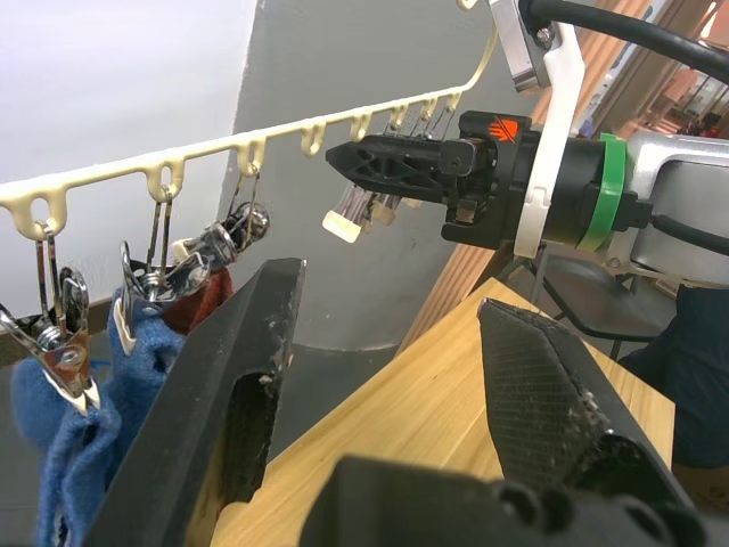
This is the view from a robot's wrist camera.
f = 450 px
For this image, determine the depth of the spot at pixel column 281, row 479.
34 centimeters
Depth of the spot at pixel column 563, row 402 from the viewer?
7 centimeters
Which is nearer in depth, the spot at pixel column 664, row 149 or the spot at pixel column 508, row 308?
the spot at pixel column 508, row 308
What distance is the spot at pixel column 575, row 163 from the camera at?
20 centimeters
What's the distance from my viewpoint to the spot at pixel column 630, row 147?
19 centimeters
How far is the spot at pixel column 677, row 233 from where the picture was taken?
18 centimeters
